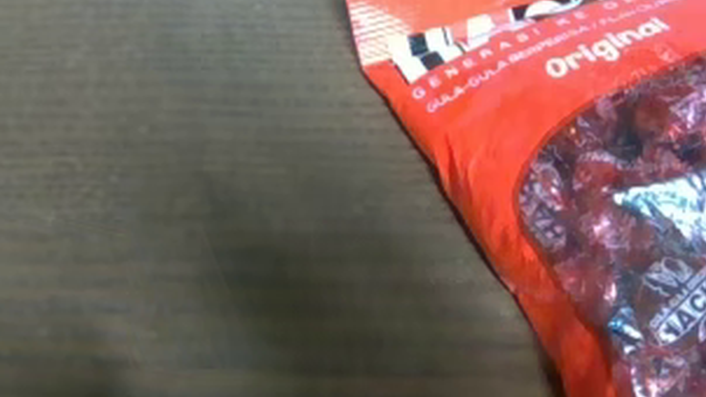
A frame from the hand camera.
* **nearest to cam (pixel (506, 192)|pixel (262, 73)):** pixel (506, 192)
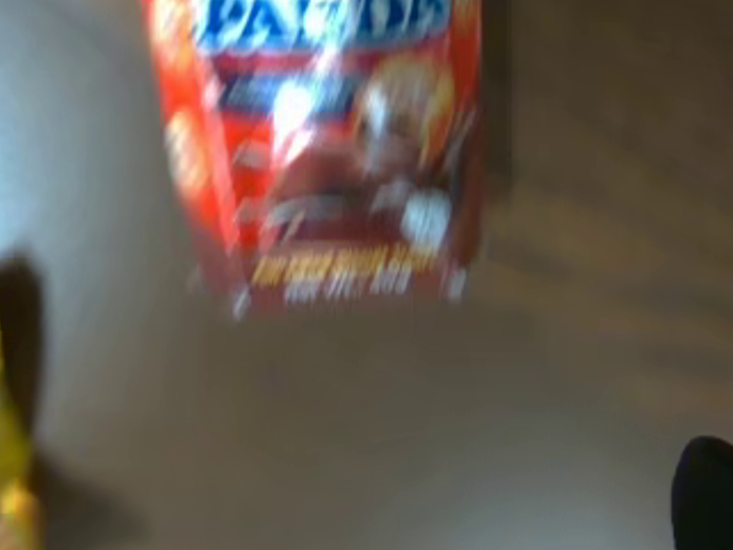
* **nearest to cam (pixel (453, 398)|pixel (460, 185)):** pixel (460, 185)
